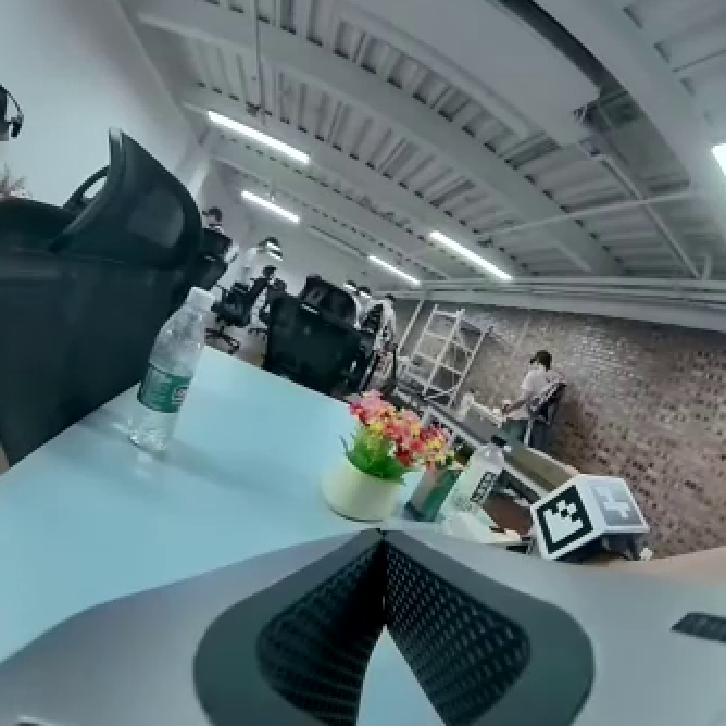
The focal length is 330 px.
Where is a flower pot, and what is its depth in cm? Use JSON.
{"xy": [355, 494], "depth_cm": 48.1}
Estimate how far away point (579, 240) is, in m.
3.080
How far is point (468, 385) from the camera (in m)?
5.267
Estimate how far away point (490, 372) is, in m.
4.882
